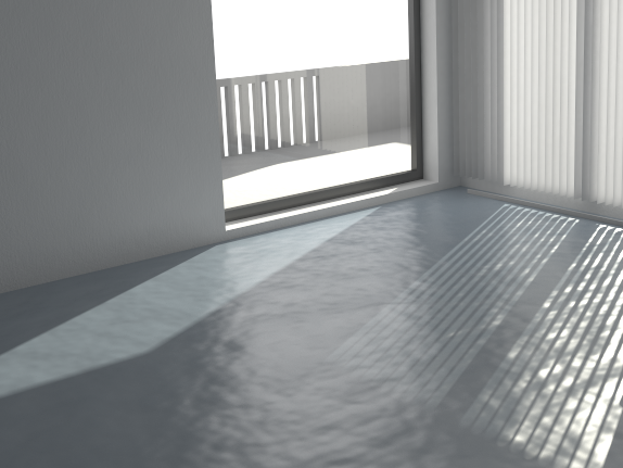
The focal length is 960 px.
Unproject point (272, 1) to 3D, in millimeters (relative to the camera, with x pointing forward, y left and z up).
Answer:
(9997, 404, 2434)

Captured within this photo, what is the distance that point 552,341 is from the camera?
6.84 meters

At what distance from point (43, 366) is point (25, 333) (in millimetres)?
733

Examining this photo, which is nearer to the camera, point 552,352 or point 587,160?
point 552,352

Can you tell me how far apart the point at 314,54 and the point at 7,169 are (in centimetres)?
363

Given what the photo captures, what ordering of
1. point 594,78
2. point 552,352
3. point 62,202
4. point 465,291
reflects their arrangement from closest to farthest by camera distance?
point 552,352
point 465,291
point 62,202
point 594,78

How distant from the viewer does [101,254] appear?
9022 millimetres

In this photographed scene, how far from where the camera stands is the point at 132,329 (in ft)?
24.6

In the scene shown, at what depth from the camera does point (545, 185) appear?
411 inches

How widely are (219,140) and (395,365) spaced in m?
3.77

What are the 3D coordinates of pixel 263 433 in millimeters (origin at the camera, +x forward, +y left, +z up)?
(5744, 277, -1163)

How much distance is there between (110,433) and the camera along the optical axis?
586 cm

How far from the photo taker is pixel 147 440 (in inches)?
226

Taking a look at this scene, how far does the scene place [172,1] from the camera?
8940 millimetres

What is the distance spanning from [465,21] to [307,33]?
75.4 inches

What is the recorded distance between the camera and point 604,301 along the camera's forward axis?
7574 mm

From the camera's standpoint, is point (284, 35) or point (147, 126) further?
point (284, 35)

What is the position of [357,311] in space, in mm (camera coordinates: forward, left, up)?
(7651, -368, -606)

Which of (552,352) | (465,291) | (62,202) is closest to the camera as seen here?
(552,352)

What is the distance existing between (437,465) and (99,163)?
480 centimetres

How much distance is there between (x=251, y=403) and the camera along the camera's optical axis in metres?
6.15

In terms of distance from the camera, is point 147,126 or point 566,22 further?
point 566,22

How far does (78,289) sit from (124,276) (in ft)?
1.50
